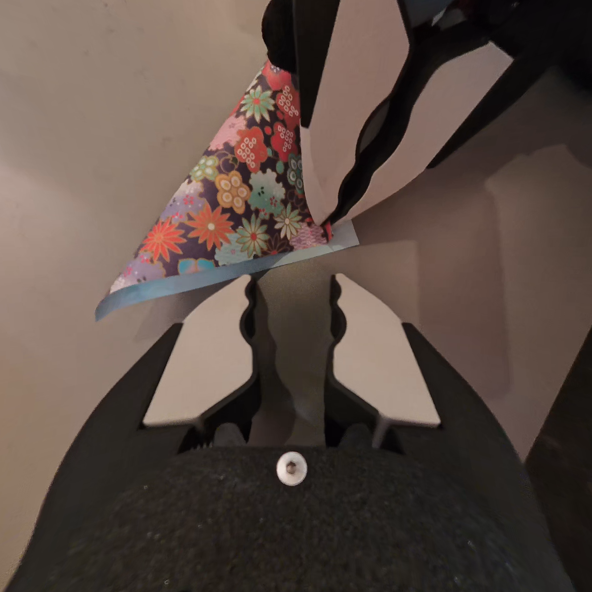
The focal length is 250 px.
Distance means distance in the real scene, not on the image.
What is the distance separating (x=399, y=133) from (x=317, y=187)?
0.039m

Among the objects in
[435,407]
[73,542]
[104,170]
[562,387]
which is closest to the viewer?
[73,542]

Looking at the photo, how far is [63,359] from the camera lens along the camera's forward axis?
14.1cm

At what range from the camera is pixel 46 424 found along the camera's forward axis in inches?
5.33

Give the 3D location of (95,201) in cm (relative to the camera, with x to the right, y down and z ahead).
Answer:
(-12.5, -5.9, 15.5)

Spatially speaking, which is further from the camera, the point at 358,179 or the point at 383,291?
the point at 383,291

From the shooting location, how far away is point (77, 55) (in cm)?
17.1

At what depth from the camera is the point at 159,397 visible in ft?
0.218

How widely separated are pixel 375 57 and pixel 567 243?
0.519ft

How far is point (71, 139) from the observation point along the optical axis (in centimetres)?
16.2

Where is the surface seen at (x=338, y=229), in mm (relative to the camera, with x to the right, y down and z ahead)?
(26, -40, 151)

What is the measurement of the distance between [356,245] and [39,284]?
19.0 cm

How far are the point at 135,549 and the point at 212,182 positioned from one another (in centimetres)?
12.2

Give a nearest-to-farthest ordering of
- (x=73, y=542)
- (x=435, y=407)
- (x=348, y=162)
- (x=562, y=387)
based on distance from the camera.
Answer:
1. (x=73, y=542)
2. (x=435, y=407)
3. (x=348, y=162)
4. (x=562, y=387)

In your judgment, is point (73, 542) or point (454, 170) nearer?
point (73, 542)

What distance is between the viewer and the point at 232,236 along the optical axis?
123 mm

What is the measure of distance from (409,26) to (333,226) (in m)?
0.085

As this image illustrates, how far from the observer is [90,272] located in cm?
14.8

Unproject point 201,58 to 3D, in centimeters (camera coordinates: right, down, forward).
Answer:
(-6.5, -16.3, 17.0)

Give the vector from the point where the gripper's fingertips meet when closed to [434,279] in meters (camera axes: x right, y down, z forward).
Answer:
(0.082, 0.000, 0.003)

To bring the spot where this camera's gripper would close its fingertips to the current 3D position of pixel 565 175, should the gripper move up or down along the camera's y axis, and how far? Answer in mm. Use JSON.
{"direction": "up", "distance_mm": 65}

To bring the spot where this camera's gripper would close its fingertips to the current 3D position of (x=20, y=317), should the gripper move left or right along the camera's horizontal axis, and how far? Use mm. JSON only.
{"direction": "left", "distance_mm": 159}

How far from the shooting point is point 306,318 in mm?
143

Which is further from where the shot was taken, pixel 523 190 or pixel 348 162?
pixel 523 190

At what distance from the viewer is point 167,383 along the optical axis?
70mm

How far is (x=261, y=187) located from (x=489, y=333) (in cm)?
14.9

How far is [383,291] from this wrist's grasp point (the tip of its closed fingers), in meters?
0.053
